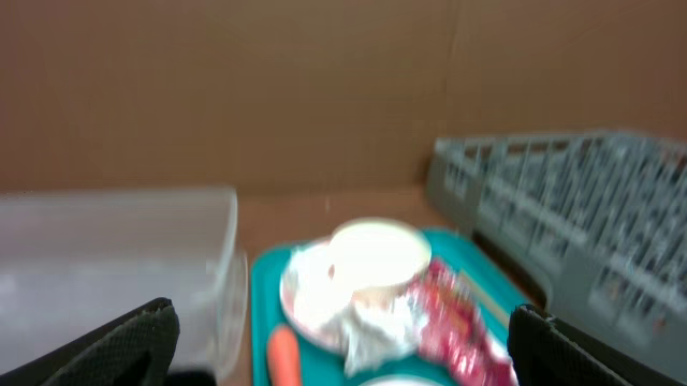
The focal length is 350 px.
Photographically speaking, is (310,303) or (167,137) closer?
(310,303)

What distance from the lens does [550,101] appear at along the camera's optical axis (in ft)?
2.292

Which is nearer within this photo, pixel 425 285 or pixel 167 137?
pixel 425 285

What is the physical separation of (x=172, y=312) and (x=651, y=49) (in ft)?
3.141

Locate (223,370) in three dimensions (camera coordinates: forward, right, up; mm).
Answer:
(323, -113, -165)

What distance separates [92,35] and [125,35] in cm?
4.1

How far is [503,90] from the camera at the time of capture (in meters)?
0.666

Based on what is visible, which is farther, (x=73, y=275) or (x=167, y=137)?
(x=167, y=137)

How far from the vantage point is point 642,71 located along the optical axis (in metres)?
0.716

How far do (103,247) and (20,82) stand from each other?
283mm

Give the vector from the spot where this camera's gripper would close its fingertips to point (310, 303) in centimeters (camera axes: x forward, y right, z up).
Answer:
(26.3, -3.4, -7.9)

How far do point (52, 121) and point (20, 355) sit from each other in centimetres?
35.5

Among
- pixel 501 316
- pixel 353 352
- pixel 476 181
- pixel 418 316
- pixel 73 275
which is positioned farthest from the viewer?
pixel 476 181

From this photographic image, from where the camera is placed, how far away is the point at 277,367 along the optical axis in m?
0.307

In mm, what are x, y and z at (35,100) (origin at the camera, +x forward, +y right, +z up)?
(507, -454, 138)

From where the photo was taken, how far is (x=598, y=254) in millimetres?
344

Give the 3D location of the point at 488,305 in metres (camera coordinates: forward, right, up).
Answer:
(0.411, 0.171, -0.131)

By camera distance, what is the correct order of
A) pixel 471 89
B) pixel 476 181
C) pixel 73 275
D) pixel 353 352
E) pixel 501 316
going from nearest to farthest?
1. pixel 353 352
2. pixel 501 316
3. pixel 73 275
4. pixel 476 181
5. pixel 471 89

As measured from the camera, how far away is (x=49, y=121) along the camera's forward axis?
52.2 centimetres

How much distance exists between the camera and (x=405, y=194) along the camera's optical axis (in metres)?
0.667

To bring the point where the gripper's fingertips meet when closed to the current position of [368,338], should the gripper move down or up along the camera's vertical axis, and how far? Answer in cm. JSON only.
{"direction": "down", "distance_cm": 9.5}

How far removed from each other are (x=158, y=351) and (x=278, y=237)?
44.6cm

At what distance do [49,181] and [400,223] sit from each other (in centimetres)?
57.4

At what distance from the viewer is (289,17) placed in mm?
532

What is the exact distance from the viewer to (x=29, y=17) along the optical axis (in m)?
0.465

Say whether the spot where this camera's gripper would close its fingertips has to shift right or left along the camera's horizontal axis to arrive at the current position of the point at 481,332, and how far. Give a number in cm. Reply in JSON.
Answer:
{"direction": "right", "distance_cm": 13.2}

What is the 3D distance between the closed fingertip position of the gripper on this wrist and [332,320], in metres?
0.254
